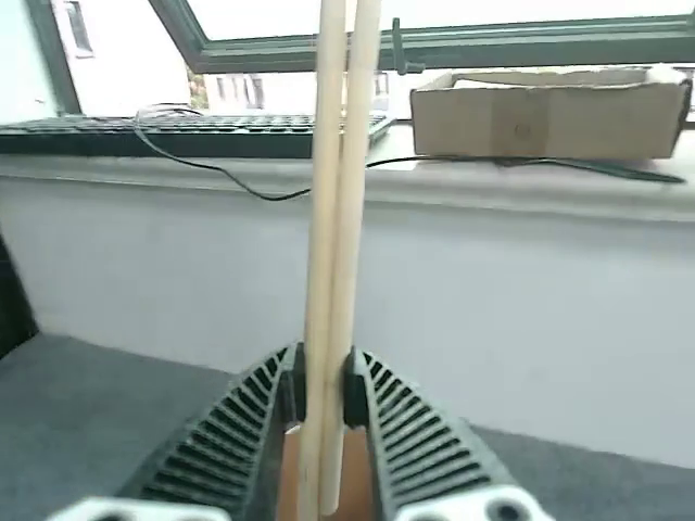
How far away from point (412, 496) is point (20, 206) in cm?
71.7

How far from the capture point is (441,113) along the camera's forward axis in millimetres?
379

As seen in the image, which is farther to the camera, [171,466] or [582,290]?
[582,290]

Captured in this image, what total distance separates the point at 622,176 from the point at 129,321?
1.960ft

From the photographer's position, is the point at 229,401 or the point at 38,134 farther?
the point at 38,134

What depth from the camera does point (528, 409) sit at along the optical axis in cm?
48.1

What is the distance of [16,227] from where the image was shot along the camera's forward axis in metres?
0.65

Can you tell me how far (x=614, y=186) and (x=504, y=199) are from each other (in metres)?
0.08

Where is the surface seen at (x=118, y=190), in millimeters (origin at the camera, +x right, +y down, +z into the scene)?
(-274, -80, 556)

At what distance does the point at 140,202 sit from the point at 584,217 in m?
0.46

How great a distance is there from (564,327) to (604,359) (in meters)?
0.04

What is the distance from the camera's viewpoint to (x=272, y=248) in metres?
0.52

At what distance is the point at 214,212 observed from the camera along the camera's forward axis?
0.52 metres

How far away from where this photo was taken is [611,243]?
0.38 meters

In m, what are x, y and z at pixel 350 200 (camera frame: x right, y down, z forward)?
(-0.003, -0.015, 0.117)

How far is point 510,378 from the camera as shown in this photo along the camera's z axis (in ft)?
1.56

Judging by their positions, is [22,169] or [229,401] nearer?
[229,401]

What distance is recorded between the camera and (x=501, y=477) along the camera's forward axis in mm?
81

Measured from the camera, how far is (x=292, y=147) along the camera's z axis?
1.429ft

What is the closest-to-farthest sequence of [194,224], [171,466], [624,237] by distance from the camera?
[171,466], [624,237], [194,224]

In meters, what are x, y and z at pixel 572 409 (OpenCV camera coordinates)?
(0.199, 0.140, 0.462)

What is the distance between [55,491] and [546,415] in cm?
48.7

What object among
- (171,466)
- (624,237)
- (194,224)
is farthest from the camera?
(194,224)
